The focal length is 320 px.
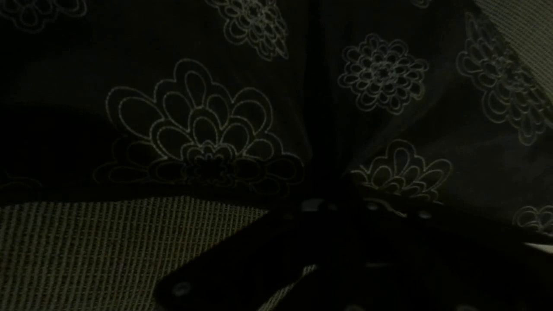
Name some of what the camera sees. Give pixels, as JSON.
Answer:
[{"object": "black fabric", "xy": [207, 116]}]

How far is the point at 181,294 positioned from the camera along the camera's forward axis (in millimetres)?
83

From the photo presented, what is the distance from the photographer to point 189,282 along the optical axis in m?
0.087
